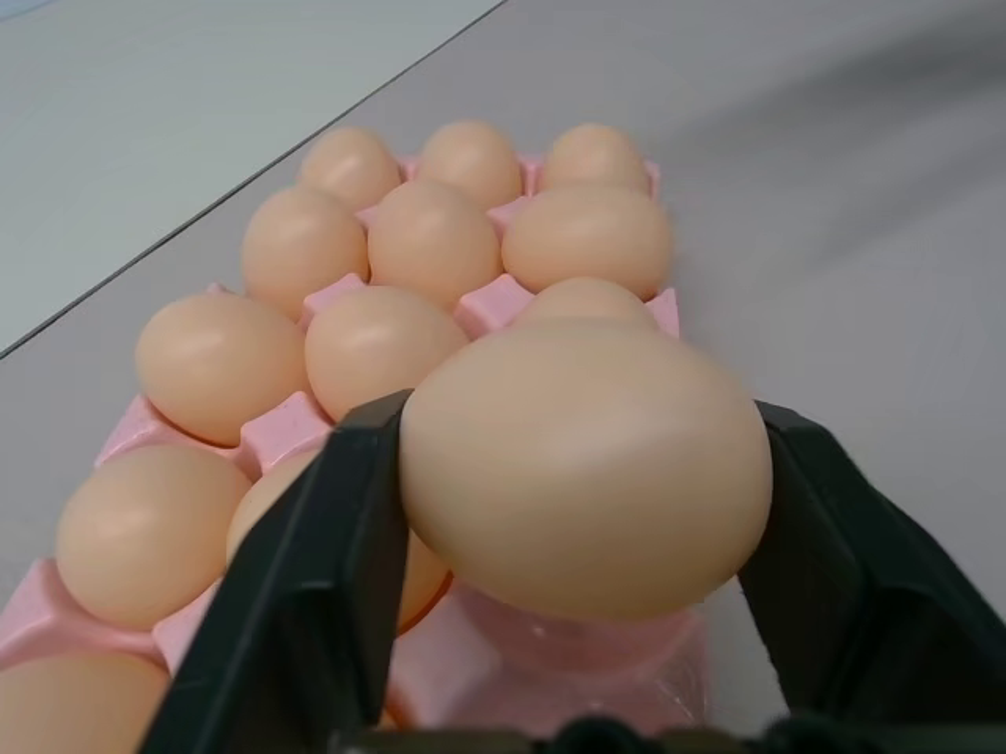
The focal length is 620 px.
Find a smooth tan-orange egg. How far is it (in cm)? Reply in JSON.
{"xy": [142, 534], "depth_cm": 11.8}
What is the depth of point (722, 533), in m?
0.07
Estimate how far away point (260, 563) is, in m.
0.06
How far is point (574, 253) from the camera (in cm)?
16.3
